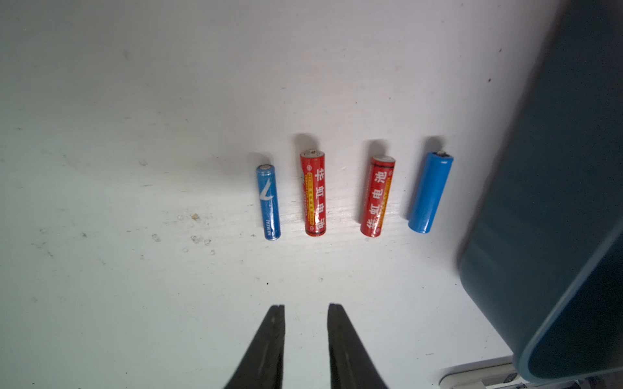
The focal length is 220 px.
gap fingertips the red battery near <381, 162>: 8 centimeters.
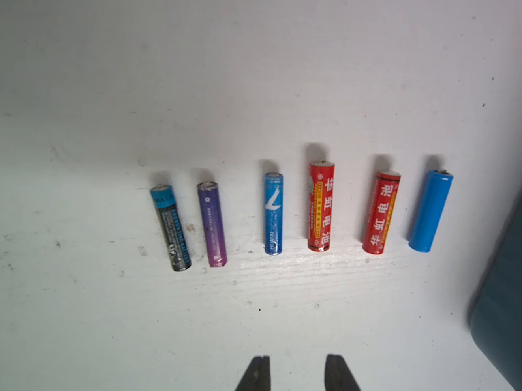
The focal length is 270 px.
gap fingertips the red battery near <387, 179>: 10 centimeters.
